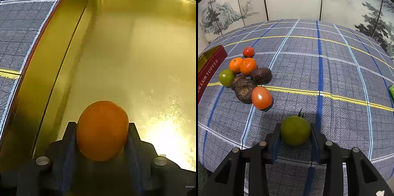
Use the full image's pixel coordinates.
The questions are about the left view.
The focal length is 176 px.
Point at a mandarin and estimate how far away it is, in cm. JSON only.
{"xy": [102, 130], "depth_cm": 9.8}
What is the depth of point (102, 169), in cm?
11.8
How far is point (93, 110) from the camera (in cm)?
10.6
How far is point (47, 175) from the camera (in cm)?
6.9
